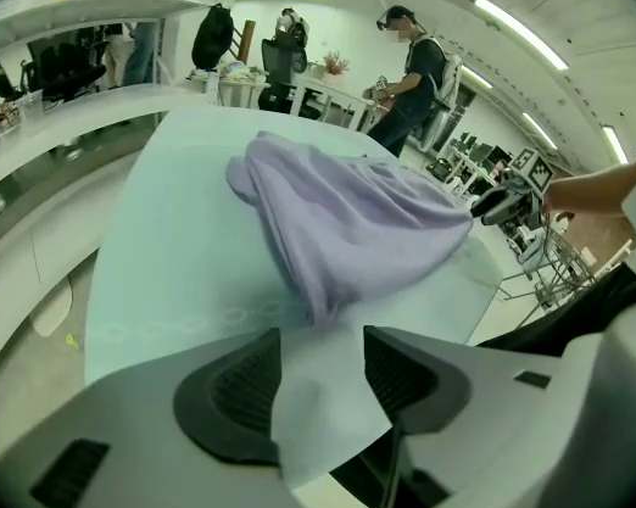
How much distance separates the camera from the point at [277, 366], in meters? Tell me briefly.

From the lens, the point at [277, 366] is about 0.090 meters away.

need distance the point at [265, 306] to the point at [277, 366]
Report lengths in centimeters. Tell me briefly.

Measured in 3D, the distance from the point at [265, 306] to the point at [277, 366] is 4.2 centimeters.

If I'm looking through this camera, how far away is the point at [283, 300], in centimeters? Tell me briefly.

The point at [283, 300] appears at a camera distance of 12.8 centimeters.

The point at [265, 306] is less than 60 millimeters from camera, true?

No

